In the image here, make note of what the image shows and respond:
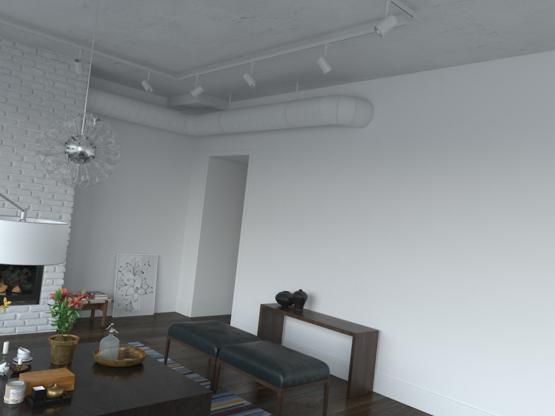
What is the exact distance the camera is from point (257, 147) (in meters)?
6.47

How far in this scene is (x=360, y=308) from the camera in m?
5.03

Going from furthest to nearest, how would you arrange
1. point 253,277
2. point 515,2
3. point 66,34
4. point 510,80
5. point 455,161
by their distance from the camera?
point 253,277 → point 66,34 → point 455,161 → point 510,80 → point 515,2

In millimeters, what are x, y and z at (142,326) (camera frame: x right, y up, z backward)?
(-1775, -1568, -6334)

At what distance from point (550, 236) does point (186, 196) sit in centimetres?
517

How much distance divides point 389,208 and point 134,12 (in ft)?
9.85

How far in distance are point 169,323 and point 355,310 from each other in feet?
9.48

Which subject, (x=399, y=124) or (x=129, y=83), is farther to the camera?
(x=129, y=83)

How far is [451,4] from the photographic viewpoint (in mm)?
3332

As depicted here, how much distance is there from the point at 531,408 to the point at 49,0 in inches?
203

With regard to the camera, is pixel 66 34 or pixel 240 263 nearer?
pixel 66 34

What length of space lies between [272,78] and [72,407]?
13.2ft

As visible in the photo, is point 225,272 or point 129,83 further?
point 225,272

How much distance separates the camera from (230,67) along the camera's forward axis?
5.06 meters

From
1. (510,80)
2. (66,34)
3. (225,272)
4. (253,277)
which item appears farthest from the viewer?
(225,272)

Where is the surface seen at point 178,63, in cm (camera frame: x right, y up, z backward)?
(-111, 162, -541)

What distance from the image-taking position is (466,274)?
167 inches

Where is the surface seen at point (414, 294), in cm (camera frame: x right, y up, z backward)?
(131, -83, -460)

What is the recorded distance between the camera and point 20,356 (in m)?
3.32

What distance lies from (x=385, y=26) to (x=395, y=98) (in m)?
1.88

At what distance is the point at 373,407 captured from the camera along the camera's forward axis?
4.37 m

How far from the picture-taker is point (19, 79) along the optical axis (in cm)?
524

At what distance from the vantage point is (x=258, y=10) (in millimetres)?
3784
